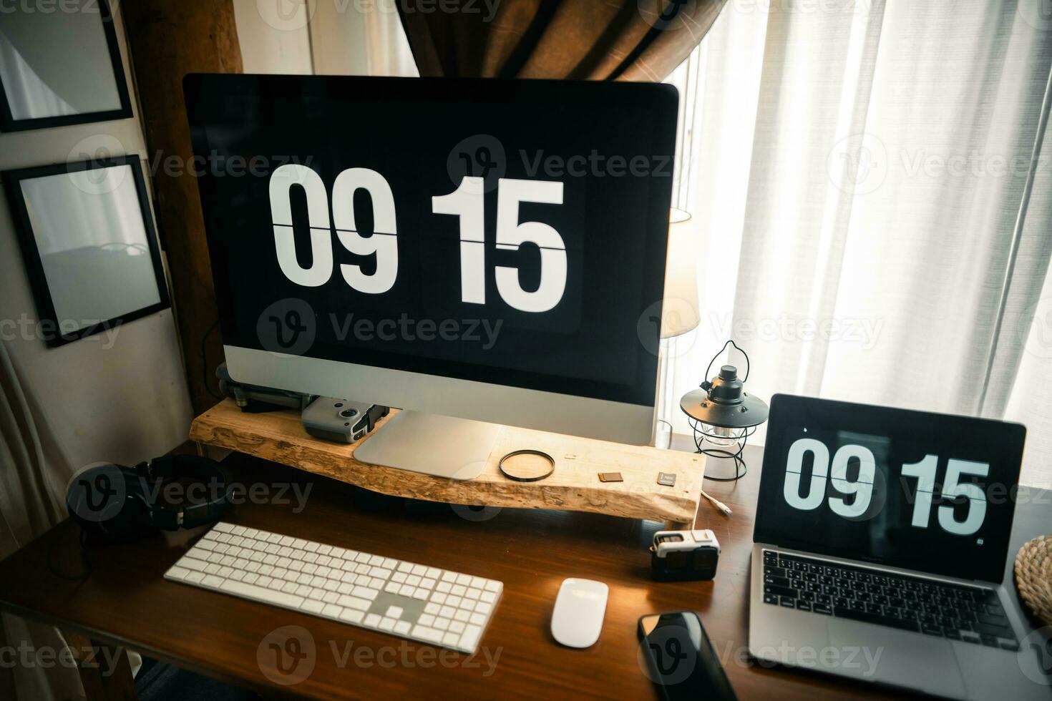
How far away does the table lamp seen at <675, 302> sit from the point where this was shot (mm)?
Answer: 1038
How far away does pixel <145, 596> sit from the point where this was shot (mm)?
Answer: 888
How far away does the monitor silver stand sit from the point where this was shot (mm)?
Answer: 1034
